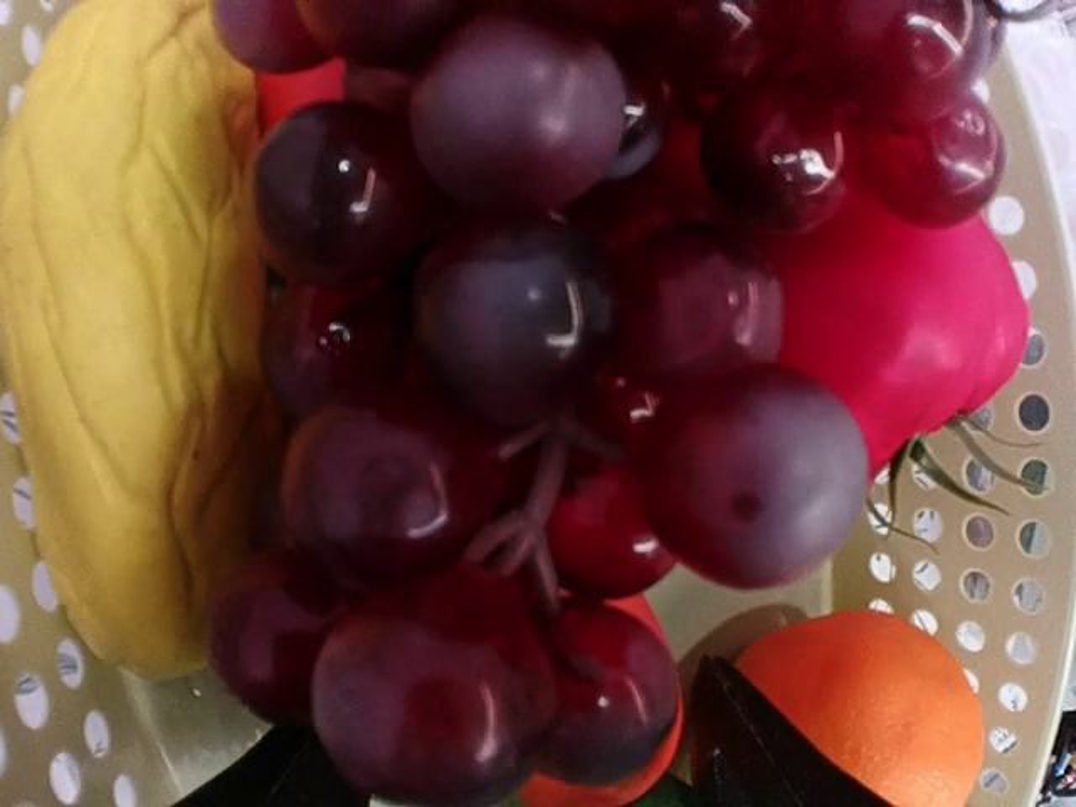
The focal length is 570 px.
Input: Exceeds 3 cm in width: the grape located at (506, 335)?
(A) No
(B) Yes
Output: A
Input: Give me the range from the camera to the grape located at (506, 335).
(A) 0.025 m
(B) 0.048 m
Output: B
